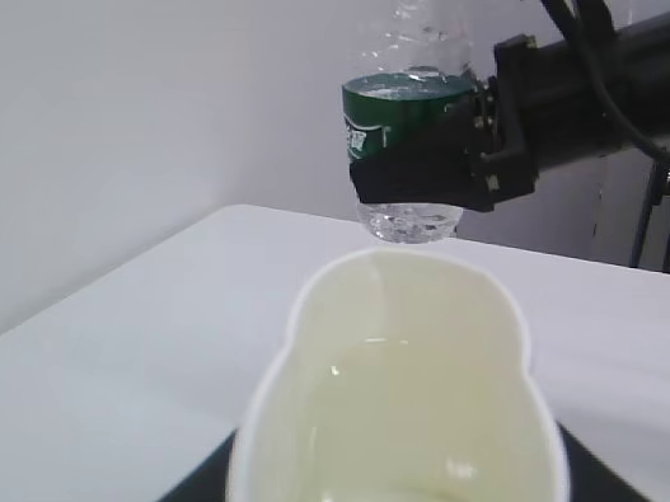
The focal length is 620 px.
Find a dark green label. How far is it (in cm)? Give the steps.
Location: (380, 120)
Opposite edges: (388, 74), (415, 130)
Size in the image = sqrt((415 - 388)^2 + (130 - 74)^2) = 62 px
Actual size ≈ 3.2 cm
Distance = focal length * actual size / size in the image = 620 * 3.2 / 62 = 32.0 cm
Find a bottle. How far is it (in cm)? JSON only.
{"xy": [415, 51], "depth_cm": 29.7}
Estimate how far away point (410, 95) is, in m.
0.299
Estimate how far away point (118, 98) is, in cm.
62.3
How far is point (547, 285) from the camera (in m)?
0.625
